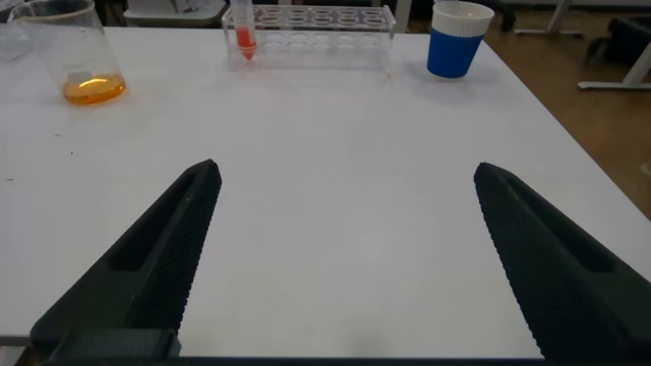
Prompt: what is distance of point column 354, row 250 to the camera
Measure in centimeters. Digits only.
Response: 27.4

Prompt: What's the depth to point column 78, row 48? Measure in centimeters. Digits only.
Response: 37.8

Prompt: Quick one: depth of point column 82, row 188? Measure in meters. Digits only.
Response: 0.318

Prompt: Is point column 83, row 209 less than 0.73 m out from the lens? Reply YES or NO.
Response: YES

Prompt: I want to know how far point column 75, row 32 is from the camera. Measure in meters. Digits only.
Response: 0.367

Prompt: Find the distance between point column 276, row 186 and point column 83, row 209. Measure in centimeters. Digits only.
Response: 17.5

